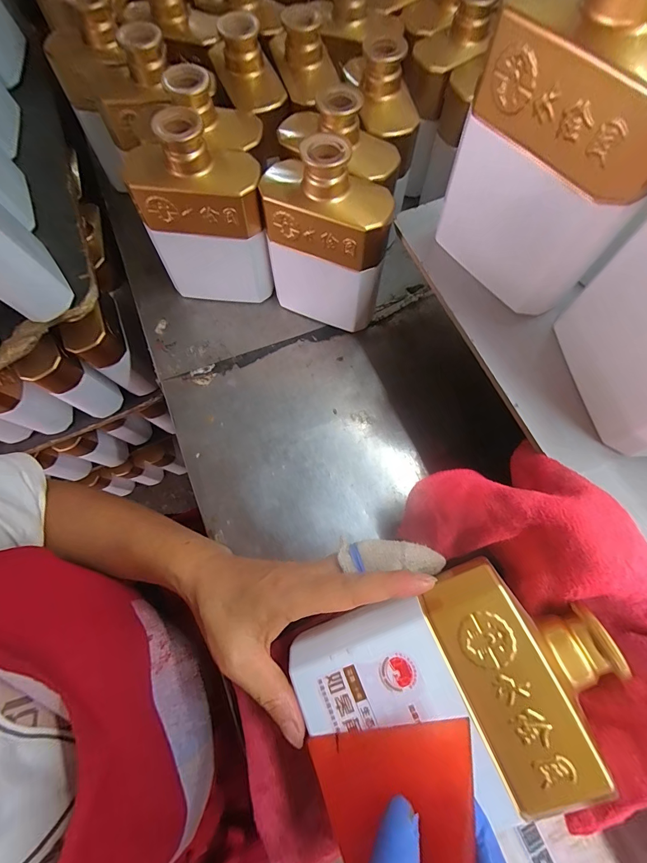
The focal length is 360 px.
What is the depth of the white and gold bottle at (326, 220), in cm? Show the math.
Edges: (331, 133), (332, 327)
True span ≈ 18.4 cm
Apparent span = √((332 - 331)² + (327 - 133)²) = 194 px
Distance from the camera = focal length × true span / apparent span = 360 × 18.4 / 194 = 34.1 cm
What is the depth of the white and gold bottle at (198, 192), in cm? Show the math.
Edges: (184, 106), (206, 300)
True span ≈ 19.1 cm
Apparent span = √((206 - 184)² + (300 - 106)²) = 195 px
Distance from the camera = focal length × true span / apparent span = 360 × 19.1 / 195 = 35.3 cm
